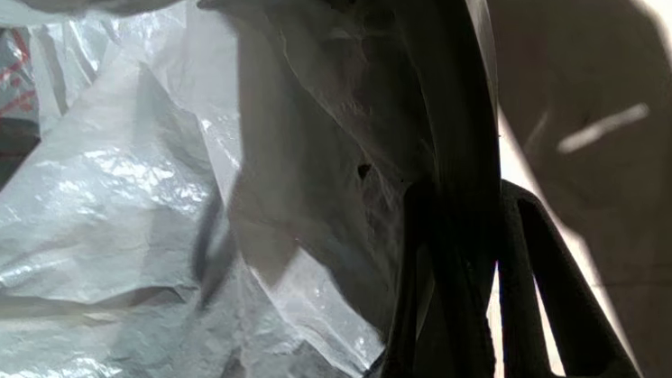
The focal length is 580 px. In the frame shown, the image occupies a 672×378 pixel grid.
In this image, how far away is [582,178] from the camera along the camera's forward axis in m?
0.41

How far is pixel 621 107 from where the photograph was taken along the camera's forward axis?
38.3 centimetres

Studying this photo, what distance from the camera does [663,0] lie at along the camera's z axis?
1.128 feet

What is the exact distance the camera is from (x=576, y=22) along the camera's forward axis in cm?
36.2

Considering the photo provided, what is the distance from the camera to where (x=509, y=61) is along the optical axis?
38.4 centimetres

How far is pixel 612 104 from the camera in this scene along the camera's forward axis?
0.38 metres

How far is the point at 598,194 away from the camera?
41.7 centimetres
